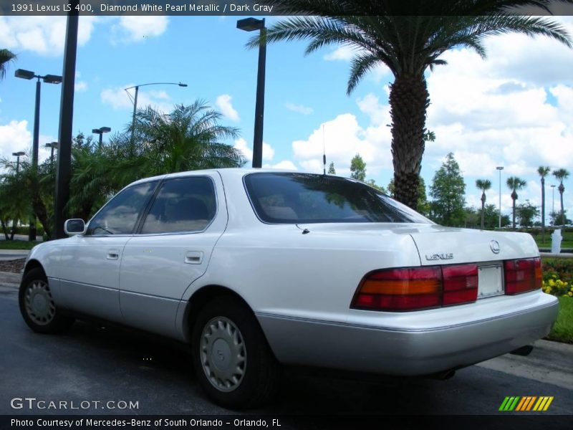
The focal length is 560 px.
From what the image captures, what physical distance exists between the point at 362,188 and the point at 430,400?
1672mm

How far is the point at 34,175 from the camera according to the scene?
17.5 m

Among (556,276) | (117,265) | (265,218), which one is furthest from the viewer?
(556,276)

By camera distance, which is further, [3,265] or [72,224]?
[3,265]

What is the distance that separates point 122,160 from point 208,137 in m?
2.17

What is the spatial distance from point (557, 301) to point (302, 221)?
1.84 metres

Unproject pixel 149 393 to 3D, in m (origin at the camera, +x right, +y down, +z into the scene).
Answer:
(-0.97, 1.26, 3.93)

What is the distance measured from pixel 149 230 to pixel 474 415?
2.74m

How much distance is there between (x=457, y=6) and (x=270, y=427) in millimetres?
7915

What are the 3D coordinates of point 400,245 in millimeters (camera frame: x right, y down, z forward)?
(593, 159, 2902)

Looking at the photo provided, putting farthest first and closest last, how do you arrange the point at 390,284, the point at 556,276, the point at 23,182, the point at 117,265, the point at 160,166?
the point at 23,182, the point at 160,166, the point at 556,276, the point at 117,265, the point at 390,284

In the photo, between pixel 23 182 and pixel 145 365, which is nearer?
pixel 145 365

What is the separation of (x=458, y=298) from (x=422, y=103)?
749cm

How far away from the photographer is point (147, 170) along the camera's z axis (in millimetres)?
11344

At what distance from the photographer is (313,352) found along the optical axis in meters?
3.09

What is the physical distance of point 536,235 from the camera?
6681 centimetres

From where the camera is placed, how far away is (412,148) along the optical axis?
998 cm

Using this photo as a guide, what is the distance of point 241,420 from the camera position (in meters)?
3.39

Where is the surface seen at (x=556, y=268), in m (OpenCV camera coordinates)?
(5.35, 1.06, 11.01)

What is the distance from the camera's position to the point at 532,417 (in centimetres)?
366

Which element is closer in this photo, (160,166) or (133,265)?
(133,265)

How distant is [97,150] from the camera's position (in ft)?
47.6

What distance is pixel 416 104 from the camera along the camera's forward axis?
989cm
